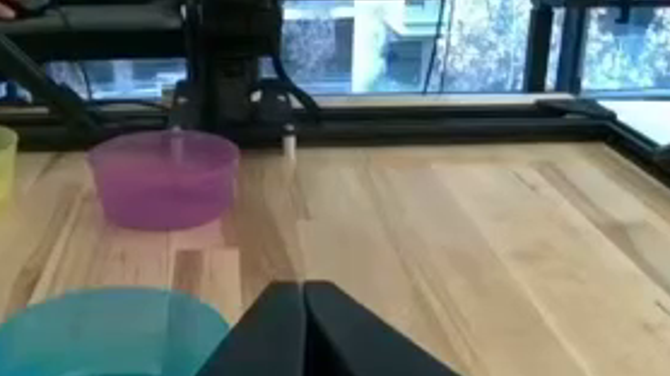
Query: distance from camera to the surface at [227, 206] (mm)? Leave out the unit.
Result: 617
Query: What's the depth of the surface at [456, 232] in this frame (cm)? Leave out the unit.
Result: 59.8
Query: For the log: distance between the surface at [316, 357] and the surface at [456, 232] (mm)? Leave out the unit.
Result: 522
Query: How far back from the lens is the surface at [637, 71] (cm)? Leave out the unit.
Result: 377.5
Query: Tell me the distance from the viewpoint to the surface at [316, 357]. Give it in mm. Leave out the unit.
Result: 85
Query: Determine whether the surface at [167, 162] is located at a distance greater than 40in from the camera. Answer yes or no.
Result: No
